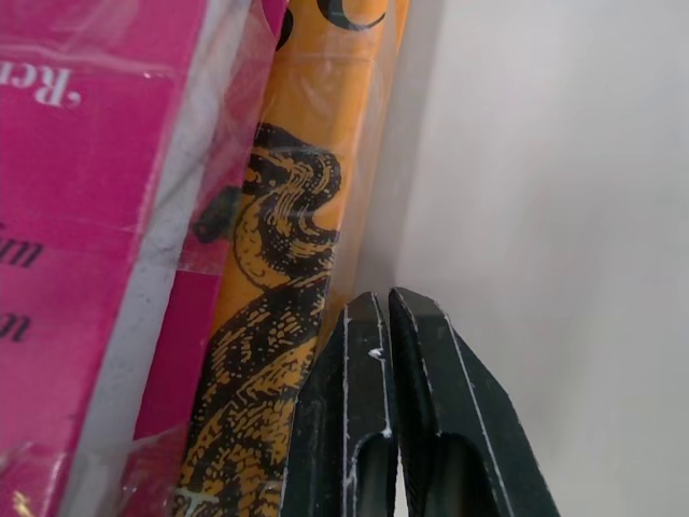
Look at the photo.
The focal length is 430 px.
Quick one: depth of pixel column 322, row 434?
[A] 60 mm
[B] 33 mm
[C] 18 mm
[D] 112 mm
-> A
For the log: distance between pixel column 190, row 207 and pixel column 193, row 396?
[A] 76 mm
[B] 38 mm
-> B
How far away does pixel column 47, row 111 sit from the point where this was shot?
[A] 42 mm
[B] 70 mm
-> B
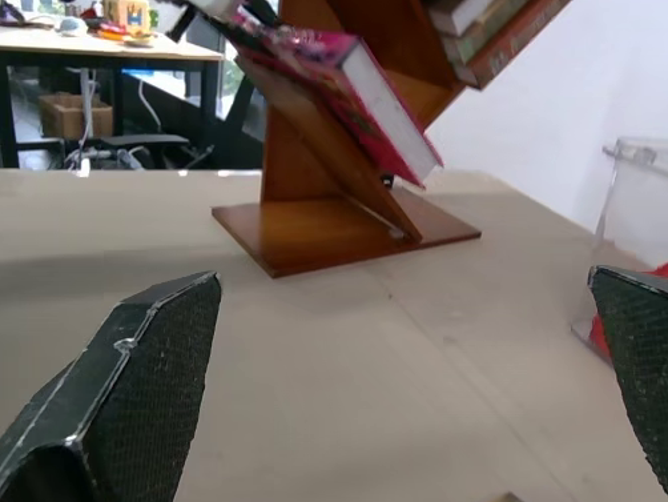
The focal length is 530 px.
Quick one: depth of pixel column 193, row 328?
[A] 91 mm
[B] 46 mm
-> A
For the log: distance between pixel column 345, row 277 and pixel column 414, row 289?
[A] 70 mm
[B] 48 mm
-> A
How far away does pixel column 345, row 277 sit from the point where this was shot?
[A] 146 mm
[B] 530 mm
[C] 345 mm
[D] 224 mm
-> B
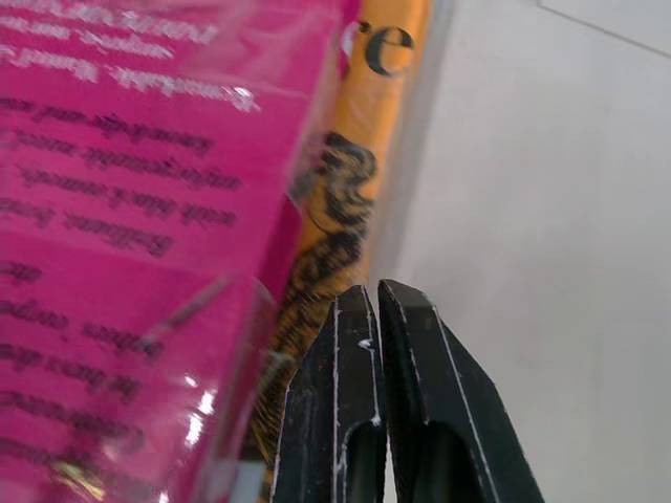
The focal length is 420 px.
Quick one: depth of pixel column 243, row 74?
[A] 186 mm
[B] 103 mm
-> B
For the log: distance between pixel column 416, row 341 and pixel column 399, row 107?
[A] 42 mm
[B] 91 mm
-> B
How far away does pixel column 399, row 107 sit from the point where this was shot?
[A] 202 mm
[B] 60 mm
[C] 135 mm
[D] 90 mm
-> C
